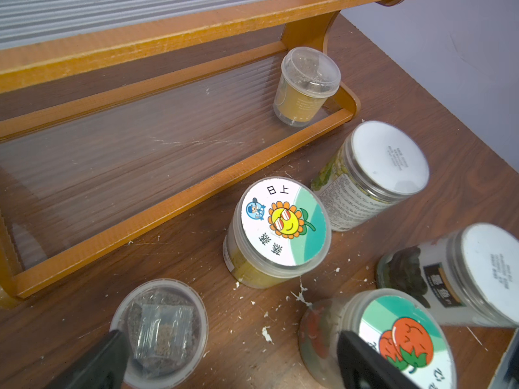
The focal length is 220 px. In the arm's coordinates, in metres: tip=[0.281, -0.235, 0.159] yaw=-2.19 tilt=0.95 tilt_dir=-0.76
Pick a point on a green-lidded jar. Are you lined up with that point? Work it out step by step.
Green-lidded jar: pixel (277, 241)
Where the gripper would land if lowered straight down: (209, 332)
Error right in the picture ≈ 0.051 m
Error up in the picture ≈ 0.061 m
Picture right, in the arm's axes = (cos(yaw), sin(yaw)) = (cos(-2.19), sin(-2.19)) = (-0.580, -0.814)
Picture up, in the arm's axes = (-sin(yaw), cos(yaw)) = (0.814, -0.580)
Move = error right × picture right + error up × picture up = 0.051 × (-0.580, -0.814) + 0.061 × (0.814, -0.580) = (0.020, -0.077) m
Target = tip + move = (0.281, -0.235) + (0.020, -0.077) = (0.301, -0.312) m
Length of the move = √(0.020² + (-0.077)²) = 0.080 m
Lined up (within 0.02 m)? 0.080 ≥ 0.02, so no
